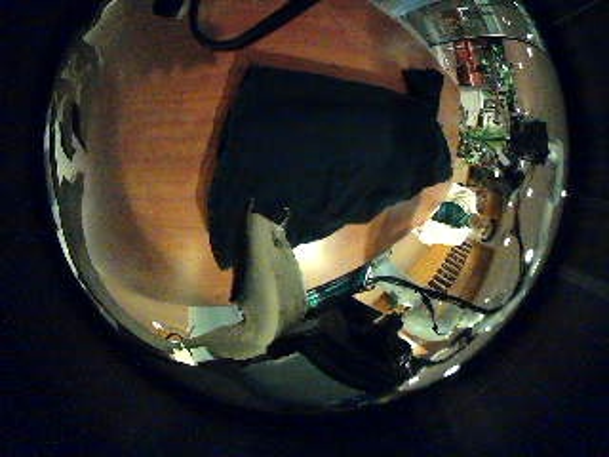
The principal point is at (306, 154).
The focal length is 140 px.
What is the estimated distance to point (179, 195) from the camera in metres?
0.12

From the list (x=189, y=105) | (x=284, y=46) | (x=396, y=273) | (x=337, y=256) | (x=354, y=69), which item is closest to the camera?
(x=189, y=105)

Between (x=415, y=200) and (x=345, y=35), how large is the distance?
18.09 inches

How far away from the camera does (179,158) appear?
0.12 meters

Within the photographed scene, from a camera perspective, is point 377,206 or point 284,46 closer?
point 284,46

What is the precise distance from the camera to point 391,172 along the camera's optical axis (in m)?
0.24

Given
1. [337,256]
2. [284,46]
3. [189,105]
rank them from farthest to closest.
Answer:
[337,256], [284,46], [189,105]

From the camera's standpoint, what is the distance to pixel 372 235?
0.932 ft

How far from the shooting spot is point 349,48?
17.8 cm

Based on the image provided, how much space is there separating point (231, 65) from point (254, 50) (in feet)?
0.10

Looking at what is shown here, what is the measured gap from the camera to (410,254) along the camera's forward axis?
2.48 meters

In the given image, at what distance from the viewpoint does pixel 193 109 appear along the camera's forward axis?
11.8 cm

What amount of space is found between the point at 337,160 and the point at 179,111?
192 millimetres

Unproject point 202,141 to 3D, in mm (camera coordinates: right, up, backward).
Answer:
(-107, 13, -128)

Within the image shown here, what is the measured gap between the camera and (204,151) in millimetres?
130

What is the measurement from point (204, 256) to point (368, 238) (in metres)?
0.32

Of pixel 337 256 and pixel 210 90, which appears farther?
pixel 337 256

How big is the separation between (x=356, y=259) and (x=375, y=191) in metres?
0.20

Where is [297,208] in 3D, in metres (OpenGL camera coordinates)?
(-0.011, -0.067, -0.171)

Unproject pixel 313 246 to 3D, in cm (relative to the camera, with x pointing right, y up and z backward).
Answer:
(1.1, -15.4, -21.5)

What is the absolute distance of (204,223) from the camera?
139mm

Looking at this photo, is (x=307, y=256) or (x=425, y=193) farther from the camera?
(x=425, y=193)
